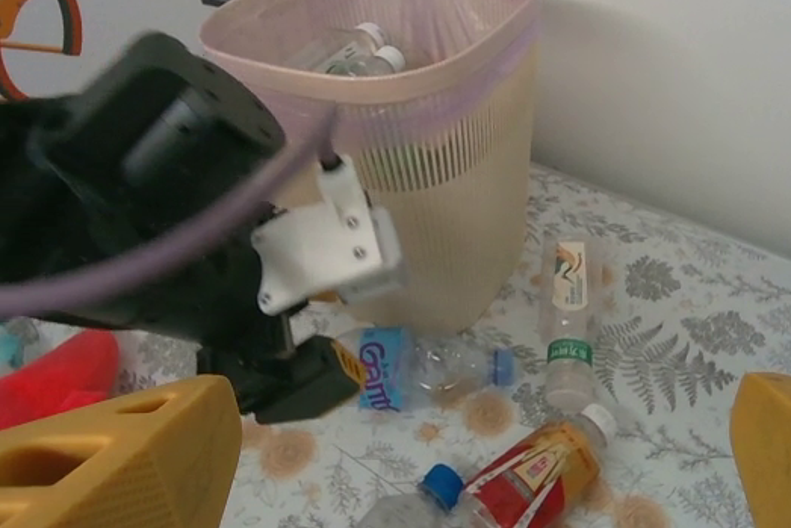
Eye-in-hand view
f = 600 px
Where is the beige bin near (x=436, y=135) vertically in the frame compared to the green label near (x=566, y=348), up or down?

Up

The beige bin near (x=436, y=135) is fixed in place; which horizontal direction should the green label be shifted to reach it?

Left

